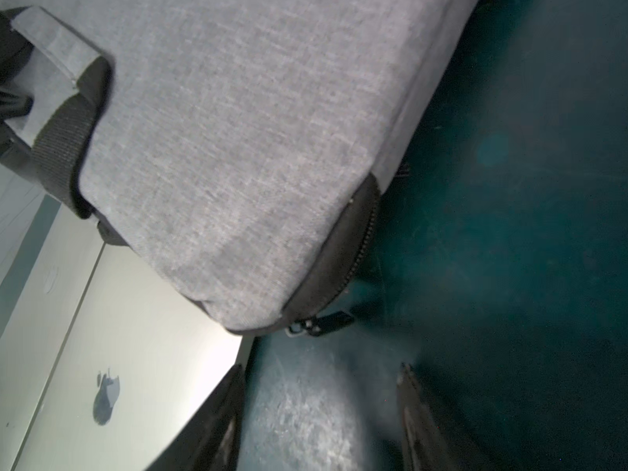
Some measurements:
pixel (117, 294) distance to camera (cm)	22.7
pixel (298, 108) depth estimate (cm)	9.2
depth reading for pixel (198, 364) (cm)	15.3
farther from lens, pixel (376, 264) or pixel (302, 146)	pixel (376, 264)
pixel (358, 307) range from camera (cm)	11.9
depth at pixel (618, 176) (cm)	8.7
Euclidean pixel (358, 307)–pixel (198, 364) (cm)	10.2
